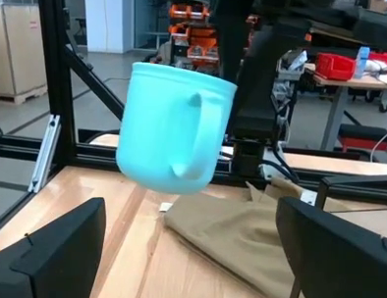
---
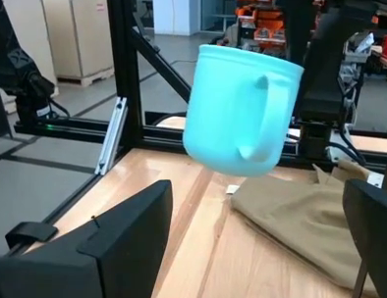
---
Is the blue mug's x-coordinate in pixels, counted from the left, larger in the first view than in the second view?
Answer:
no
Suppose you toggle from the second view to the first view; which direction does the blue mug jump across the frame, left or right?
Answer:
left
